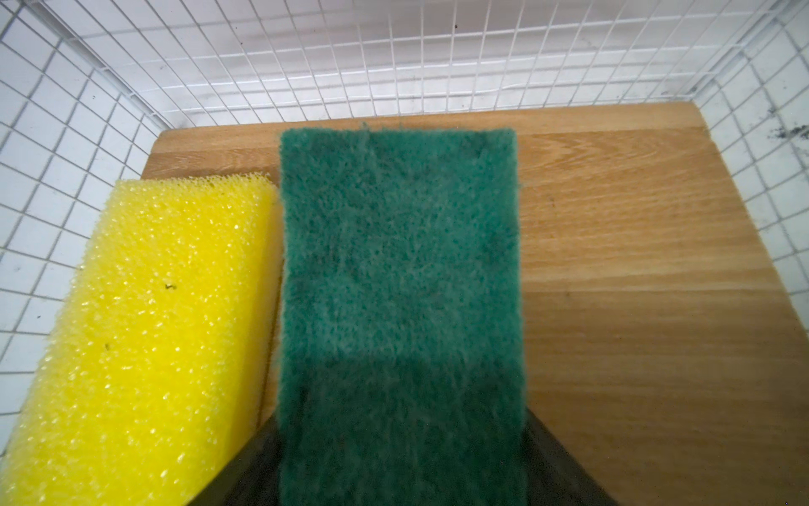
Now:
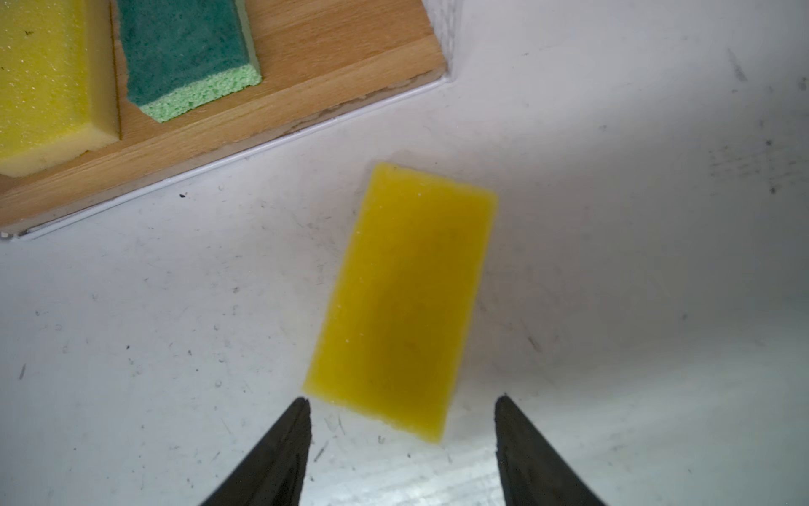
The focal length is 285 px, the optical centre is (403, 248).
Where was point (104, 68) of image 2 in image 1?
[258, 360]
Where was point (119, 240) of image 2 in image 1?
out of view
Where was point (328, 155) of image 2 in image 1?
out of view
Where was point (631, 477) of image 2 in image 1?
out of view
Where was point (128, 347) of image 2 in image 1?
out of view
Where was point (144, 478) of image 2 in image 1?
out of view
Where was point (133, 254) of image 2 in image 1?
out of view
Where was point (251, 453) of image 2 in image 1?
on the gripper
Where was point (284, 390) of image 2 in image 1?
out of view
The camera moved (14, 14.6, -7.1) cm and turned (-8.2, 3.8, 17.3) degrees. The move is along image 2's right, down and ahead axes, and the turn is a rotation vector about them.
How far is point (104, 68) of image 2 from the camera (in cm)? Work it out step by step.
In image 1: (258, 360)
Lens distortion: small, but non-square pixels can throw off triangulation
Depth ~ 17.9 cm
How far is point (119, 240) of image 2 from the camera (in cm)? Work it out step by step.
In image 1: out of view, so can't triangulate
Depth ~ 18.1 cm
